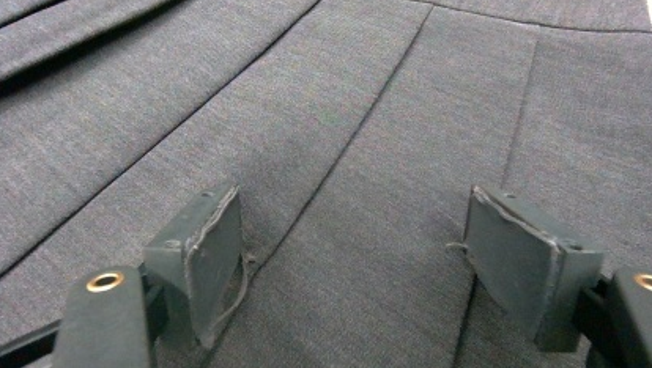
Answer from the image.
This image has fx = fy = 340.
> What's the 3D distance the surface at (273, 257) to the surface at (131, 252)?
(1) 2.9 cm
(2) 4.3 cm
2
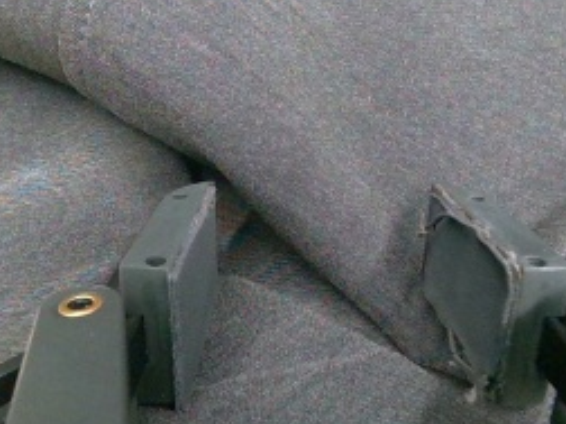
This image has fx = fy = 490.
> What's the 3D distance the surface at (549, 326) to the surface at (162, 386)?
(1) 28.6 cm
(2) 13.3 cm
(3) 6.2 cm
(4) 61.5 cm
3
